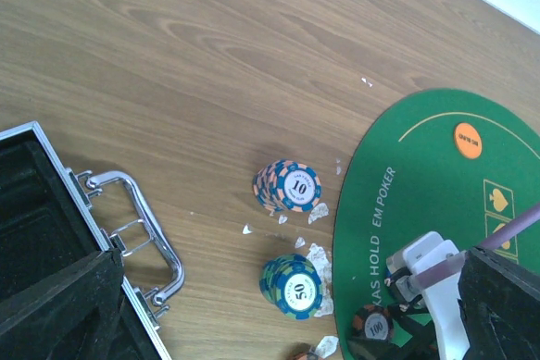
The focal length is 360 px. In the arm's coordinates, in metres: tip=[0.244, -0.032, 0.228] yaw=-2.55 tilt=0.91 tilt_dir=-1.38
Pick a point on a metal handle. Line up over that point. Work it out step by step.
Metal handle: pixel (95, 181)
Where the gripper would land: (164, 279)
Gap right in the image ≈ -0.057 m
Gap up in the image ≈ 0.065 m
Image right, in the arm's axes = (cos(yaw), sin(yaw)) = (cos(-2.55), sin(-2.55)) = (-0.830, -0.558)
Image up, in the arm's axes = (-sin(yaw), cos(yaw)) = (0.558, -0.830)
Move = gap right · image right + gap up · image up = -0.057 · (-0.830, -0.558) + 0.065 · (0.558, -0.830) = (0.084, -0.022) m
Target = tip + move = (0.244, -0.032) + (0.084, -0.022) = (0.328, -0.054) m
Length of the move = √(0.084² + (-0.022)²) = 0.087 m
Lined up before moving (within 0.02 m)? 0.087 ≥ 0.02, so no
